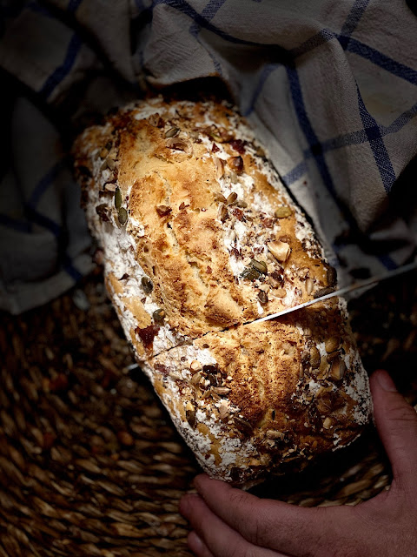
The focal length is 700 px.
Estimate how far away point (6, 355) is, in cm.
50.9
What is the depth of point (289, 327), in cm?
39.6
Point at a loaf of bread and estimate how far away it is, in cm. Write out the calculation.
Pixel: (217, 285)
Opposite edges: (134, 104), (303, 465)
Span in the image = √((303 - 134)² + (465 - 104)²) = 399 px
Real span ≈ 23.0 cm
Depth = focal length · real span / span in the image = 700 · 23.0 / 399 = 40.4 cm
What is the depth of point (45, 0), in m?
0.443
